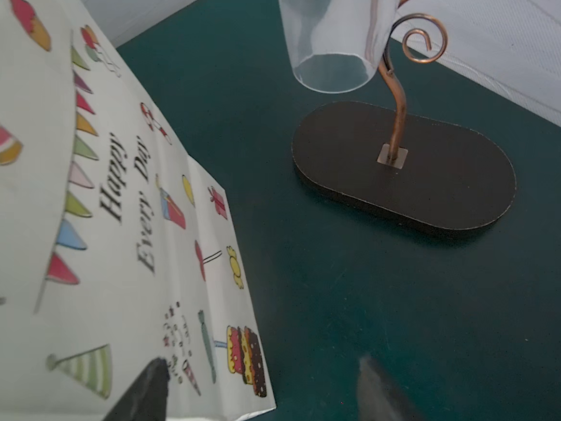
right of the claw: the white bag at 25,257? no
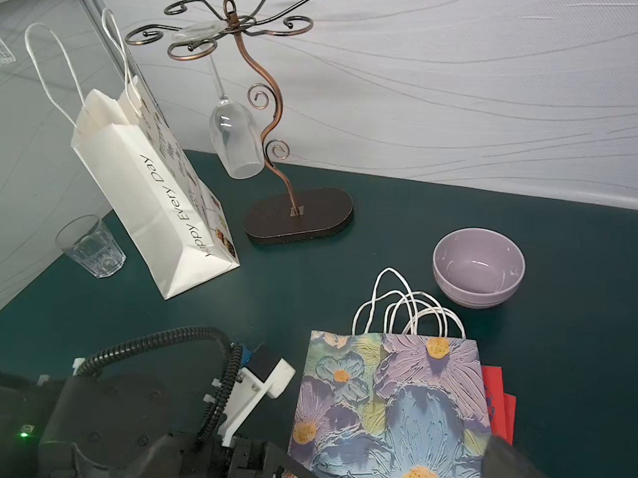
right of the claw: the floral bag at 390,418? yes
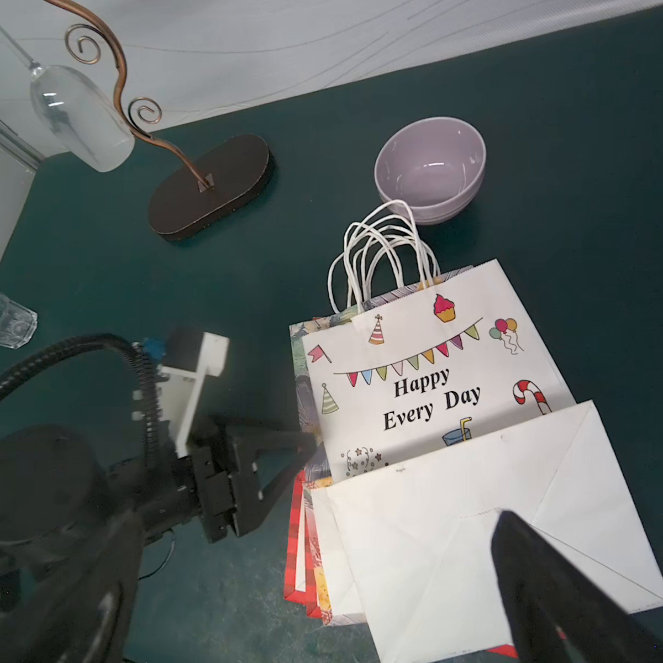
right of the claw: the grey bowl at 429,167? yes
